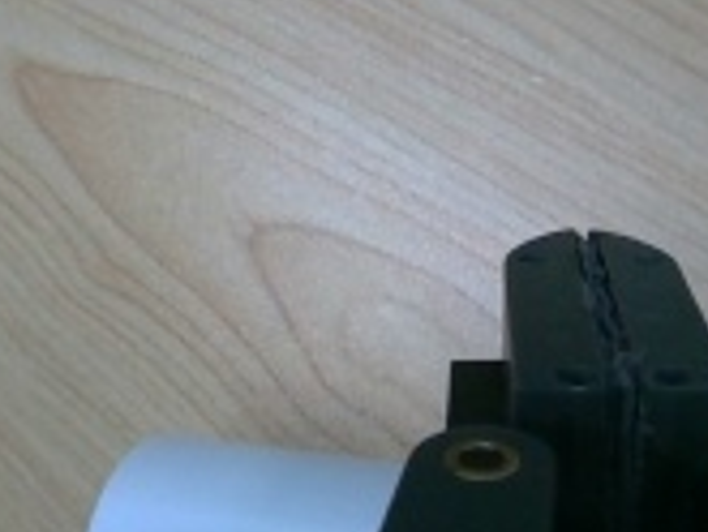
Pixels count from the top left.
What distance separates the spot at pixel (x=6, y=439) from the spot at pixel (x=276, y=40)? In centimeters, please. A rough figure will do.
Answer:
I'd say 7 cm.
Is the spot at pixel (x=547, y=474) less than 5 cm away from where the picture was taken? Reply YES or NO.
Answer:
NO
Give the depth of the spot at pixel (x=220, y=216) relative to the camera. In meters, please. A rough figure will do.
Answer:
Roughly 0.15 m from the viewpoint.
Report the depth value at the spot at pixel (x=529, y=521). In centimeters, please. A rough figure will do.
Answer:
Maybe 6 cm.
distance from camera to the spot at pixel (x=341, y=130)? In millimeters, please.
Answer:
It's about 147 mm away.
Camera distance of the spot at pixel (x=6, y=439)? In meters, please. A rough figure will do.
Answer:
It's 0.14 m away.
